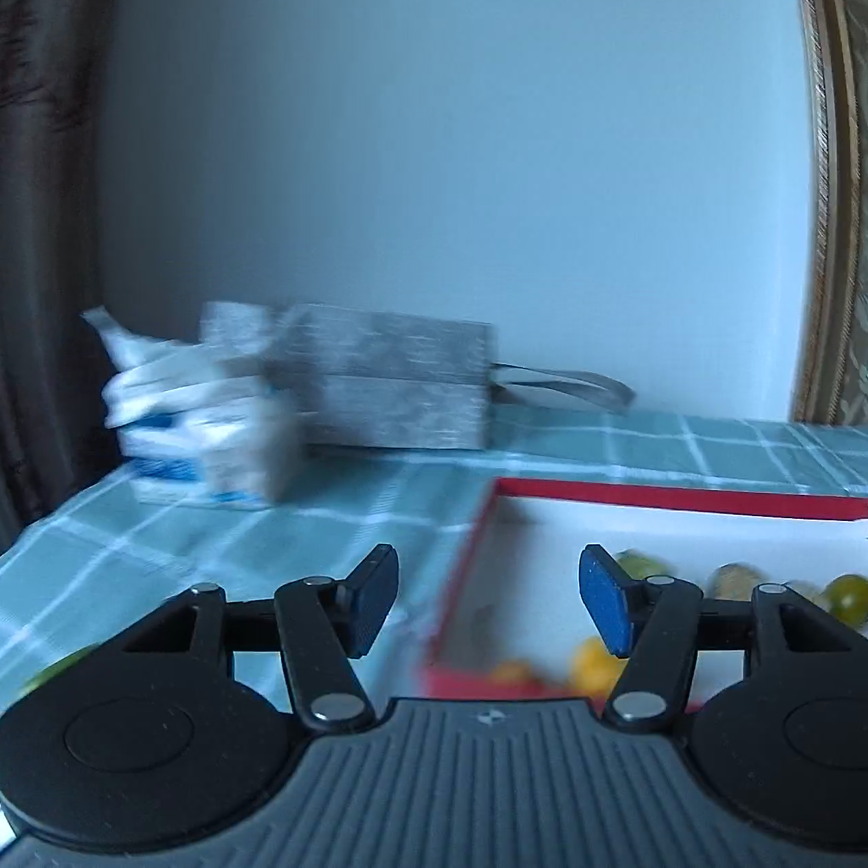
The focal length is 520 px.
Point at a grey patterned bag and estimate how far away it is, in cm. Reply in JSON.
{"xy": [371, 379], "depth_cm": 46.7}
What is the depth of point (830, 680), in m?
0.057
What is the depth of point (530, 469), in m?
0.448
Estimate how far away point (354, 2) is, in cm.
57.8
